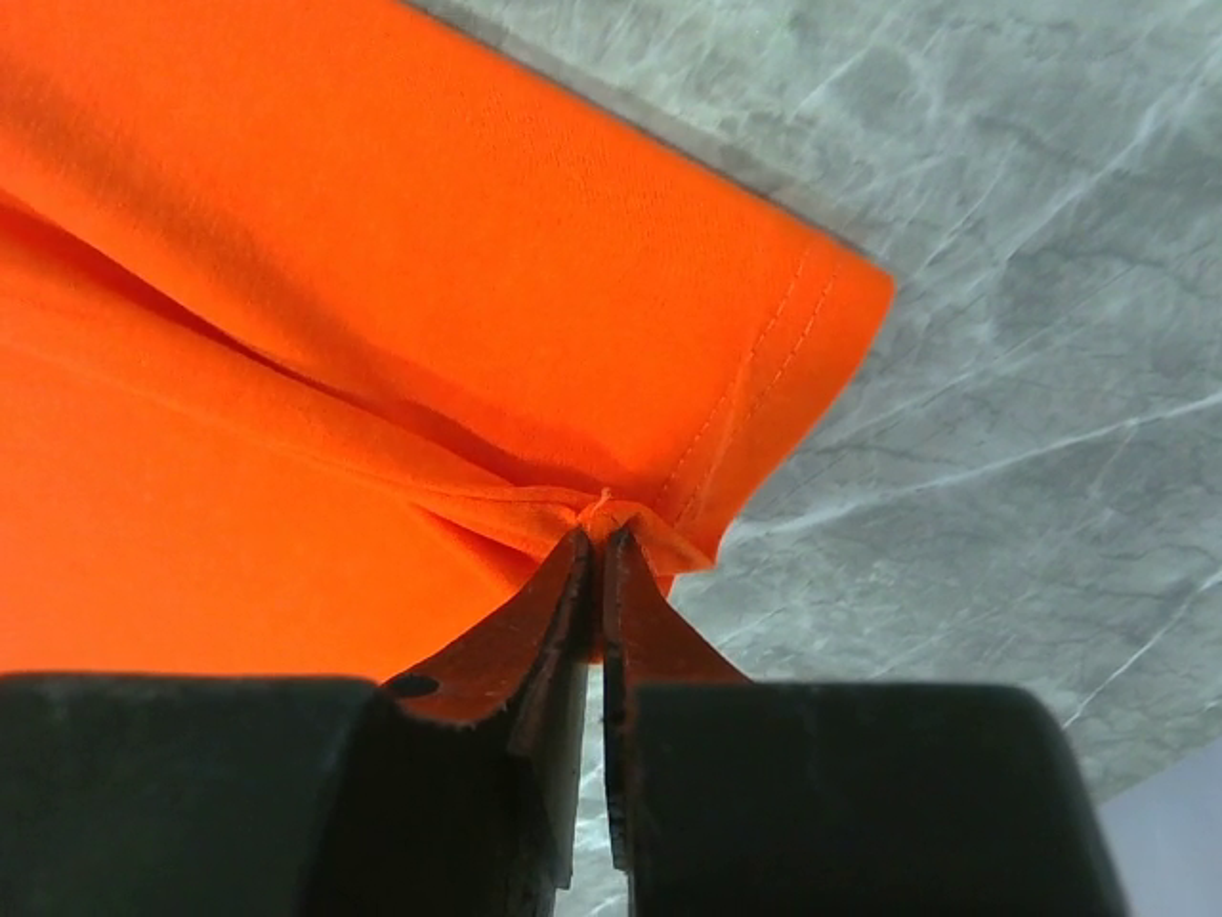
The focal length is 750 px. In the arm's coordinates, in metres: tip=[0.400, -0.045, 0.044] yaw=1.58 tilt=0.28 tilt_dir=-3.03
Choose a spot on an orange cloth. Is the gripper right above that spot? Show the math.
Orange cloth: at (367, 316)
Going straight down, the gripper lands at: (606, 484)
Gap right in the image ≈ -0.049 m
Gap up in the image ≈ 0.035 m
Image right, in the arm's axes = (cos(yaw), sin(yaw)) = (cos(1.58), sin(1.58)) = (-0.009, 1.000)
Image up, in the arm's axes = (-sin(yaw), cos(yaw)) = (-1.000, -0.009)
Move = gap right × image right + gap up × image up = -0.049 × (-0.009, 1.000) + 0.035 × (-1.000, -0.009) = (-0.035, -0.049) m
Target = tip + move = (0.400, -0.045) + (-0.035, -0.049) = (0.365, -0.094) m
Distance to move = √((-0.035)² + (-0.049)²) = 0.060 m
Lined up (within 0.02 m)? 0.060 ≥ 0.02, so no
